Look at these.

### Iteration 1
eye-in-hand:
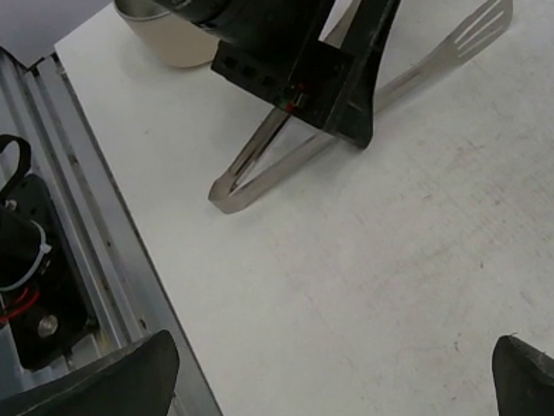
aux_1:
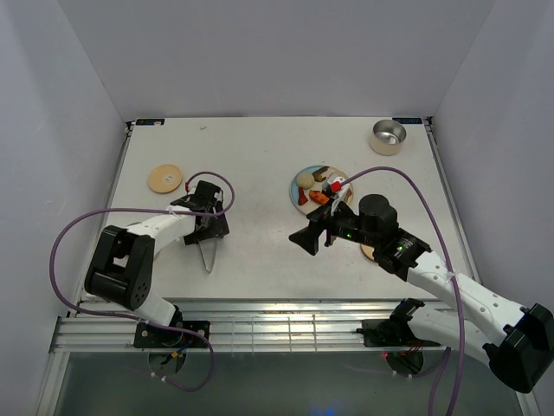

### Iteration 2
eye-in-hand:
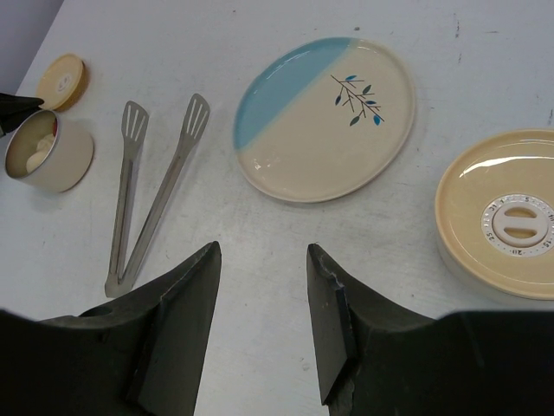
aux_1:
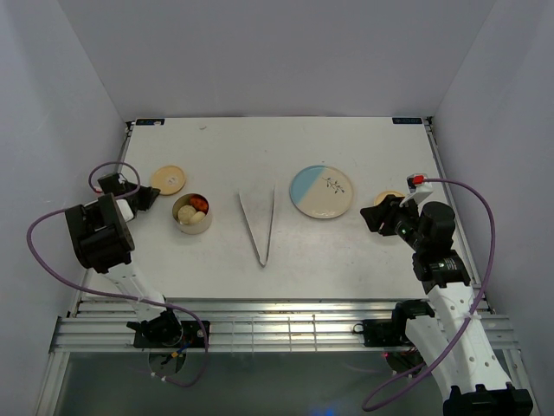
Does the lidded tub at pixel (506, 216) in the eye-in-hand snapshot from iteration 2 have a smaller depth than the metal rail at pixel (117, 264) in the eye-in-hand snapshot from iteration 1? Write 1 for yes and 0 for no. 1
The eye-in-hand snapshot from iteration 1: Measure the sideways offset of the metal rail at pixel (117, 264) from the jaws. left: 20.2 cm
